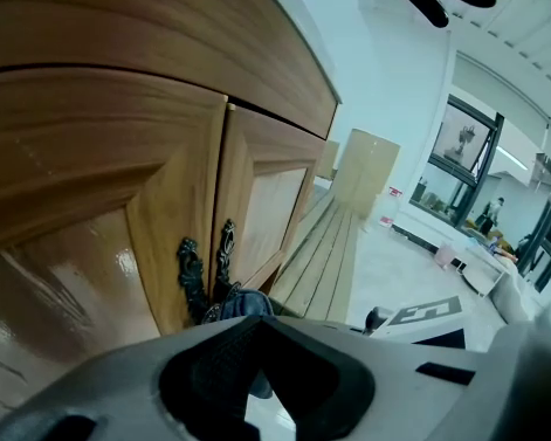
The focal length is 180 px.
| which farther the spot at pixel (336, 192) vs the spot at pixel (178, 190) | the spot at pixel (336, 192) |
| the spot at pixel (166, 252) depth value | 0.087 m |
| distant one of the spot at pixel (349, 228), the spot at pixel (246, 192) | the spot at pixel (349, 228) |
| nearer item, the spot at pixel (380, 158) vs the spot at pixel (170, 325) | the spot at pixel (170, 325) |
